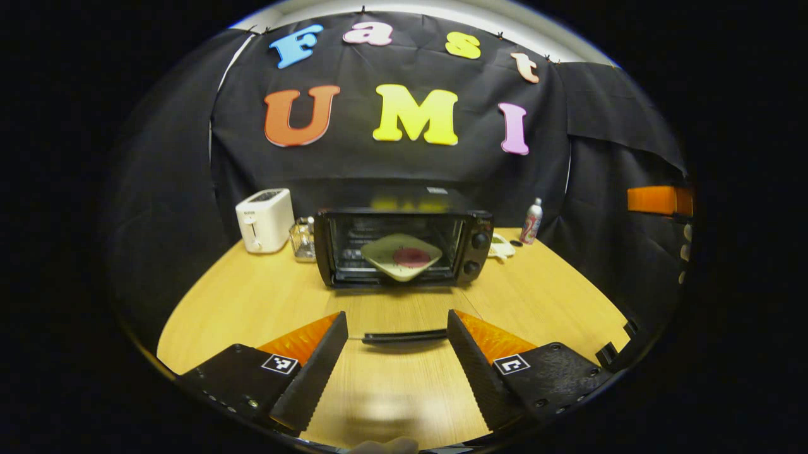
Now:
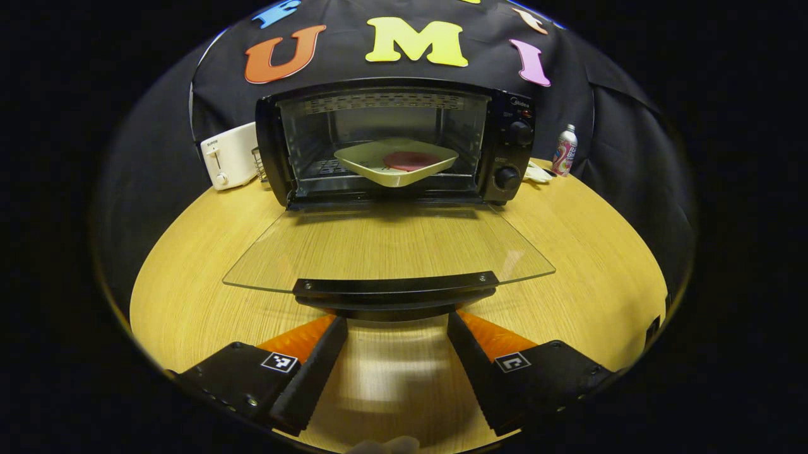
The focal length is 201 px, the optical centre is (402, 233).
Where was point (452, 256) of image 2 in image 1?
[436, 318]
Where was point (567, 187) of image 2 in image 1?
[528, 256]
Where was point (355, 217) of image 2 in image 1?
[375, 293]
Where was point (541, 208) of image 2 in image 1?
[500, 280]
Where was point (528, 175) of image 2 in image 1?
[494, 254]
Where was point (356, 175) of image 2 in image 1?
[376, 269]
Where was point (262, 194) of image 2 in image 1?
[293, 263]
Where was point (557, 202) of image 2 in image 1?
[515, 272]
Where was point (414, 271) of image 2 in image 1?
[414, 327]
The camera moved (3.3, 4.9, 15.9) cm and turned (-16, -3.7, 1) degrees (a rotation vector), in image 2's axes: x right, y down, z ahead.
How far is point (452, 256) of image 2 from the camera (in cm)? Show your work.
In image 1: (436, 318)
Lens distortion: too large to triangulate
Depth ≈ 19.6 cm
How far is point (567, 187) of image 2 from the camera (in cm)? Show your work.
In image 1: (528, 256)
Lens distortion: too large to triangulate
Depth ≈ 35.1 cm
